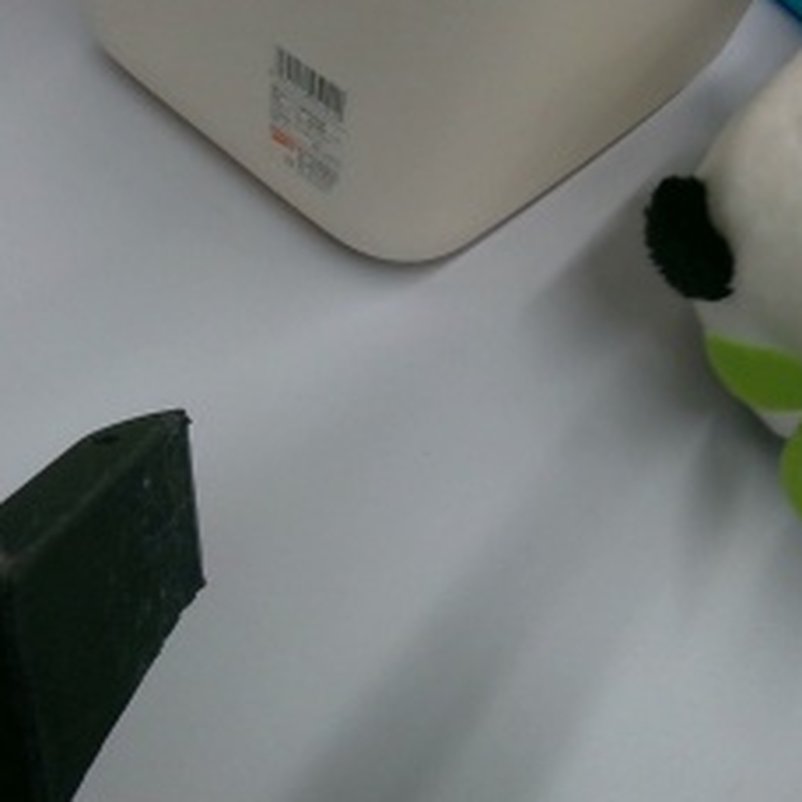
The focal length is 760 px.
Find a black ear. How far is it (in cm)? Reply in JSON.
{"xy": [688, 250], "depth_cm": 17.9}
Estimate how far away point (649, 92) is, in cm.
28.5
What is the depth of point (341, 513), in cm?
19.5
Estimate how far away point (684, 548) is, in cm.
21.3
